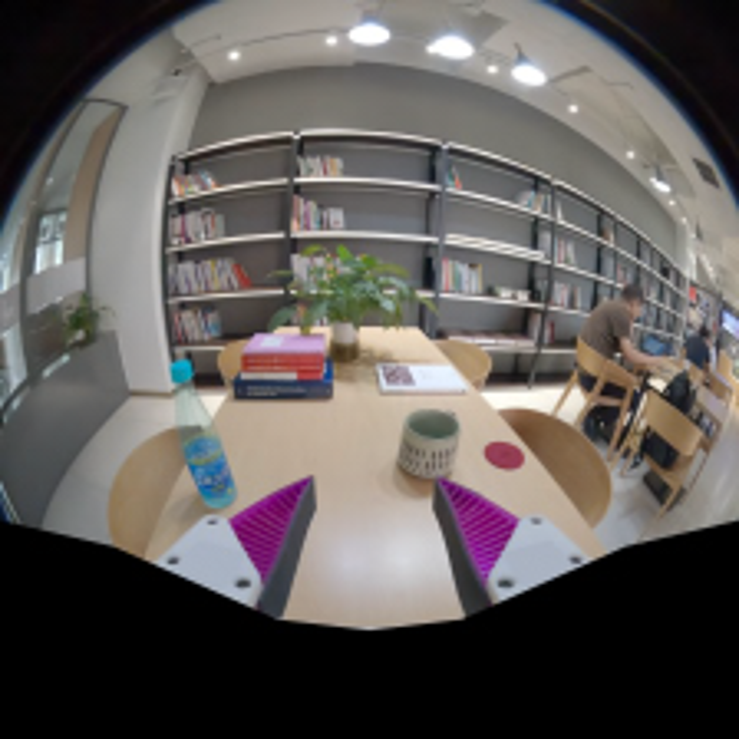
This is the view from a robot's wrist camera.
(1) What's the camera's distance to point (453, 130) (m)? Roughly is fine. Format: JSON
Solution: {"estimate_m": 1.8}
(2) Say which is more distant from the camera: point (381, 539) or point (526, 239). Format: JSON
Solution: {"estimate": "point (526, 239)"}
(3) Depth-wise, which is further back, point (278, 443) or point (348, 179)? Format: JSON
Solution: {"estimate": "point (348, 179)"}
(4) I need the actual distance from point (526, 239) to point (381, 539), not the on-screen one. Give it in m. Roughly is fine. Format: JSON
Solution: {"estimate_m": 2.8}
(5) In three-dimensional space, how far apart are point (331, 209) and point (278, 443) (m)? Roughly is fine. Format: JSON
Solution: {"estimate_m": 1.9}
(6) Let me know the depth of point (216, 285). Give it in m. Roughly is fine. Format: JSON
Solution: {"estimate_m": 2.0}
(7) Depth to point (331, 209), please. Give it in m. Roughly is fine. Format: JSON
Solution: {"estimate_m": 1.9}
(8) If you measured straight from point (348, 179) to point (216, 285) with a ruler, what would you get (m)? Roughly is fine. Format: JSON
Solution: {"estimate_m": 1.3}
